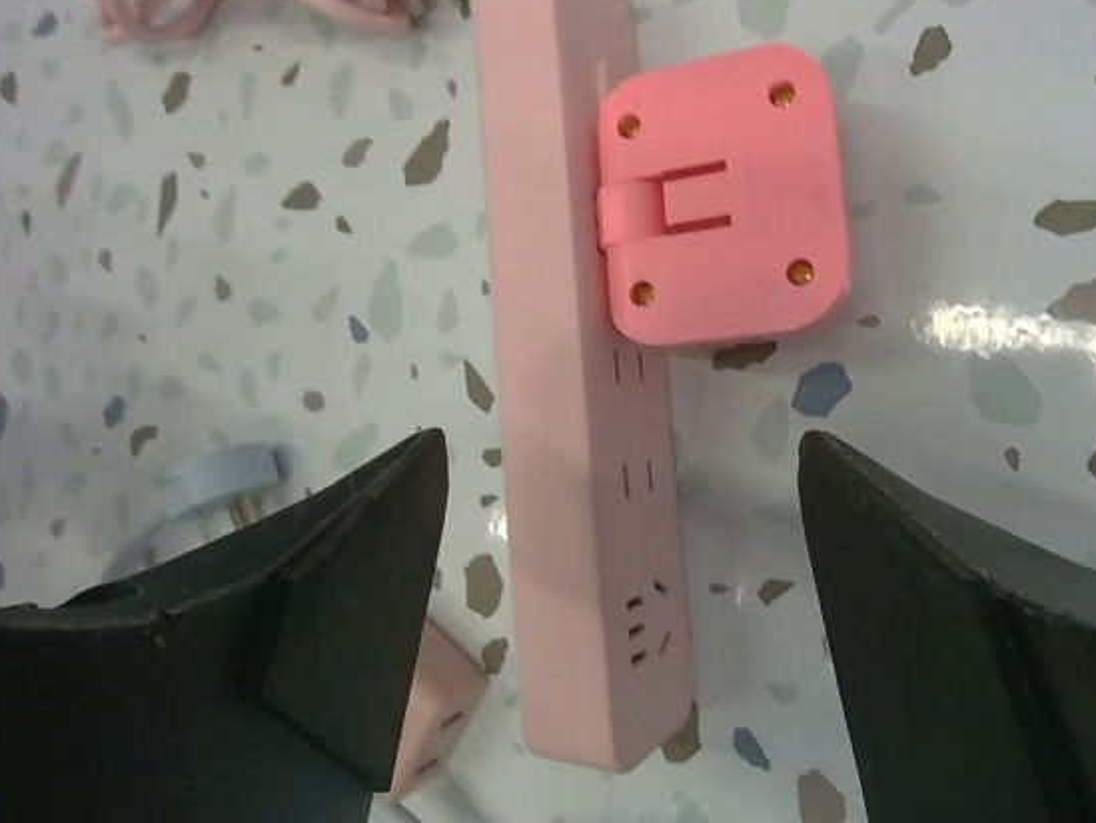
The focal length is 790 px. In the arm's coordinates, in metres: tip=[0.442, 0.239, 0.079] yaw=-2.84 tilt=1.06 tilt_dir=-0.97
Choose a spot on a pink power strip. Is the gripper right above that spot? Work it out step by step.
Pink power strip: at (593, 518)
Spot straight below the gripper: (738, 448)
Error right in the image: about -0.019 m
Error up in the image: about -0.015 m
Image right, in the arm's axes = (cos(yaw), sin(yaw)) = (cos(-2.84), sin(-2.84)) = (-0.955, -0.297)
Image up, in the arm's axes = (-sin(yaw), cos(yaw)) = (0.297, -0.955)
Move = error right * image right + error up * image up = -0.019 * (-0.955, -0.297) + (-0.015) * (0.297, -0.955) = (0.014, 0.020) m
Goal = tip + move = (0.442, 0.239) + (0.014, 0.020) = (0.456, 0.259) m
Length of the move = sqrt(0.014^2 + 0.020^2) = 0.024 m
Lined up (within 0.02 m)? 0.024 >= 0.02, so no
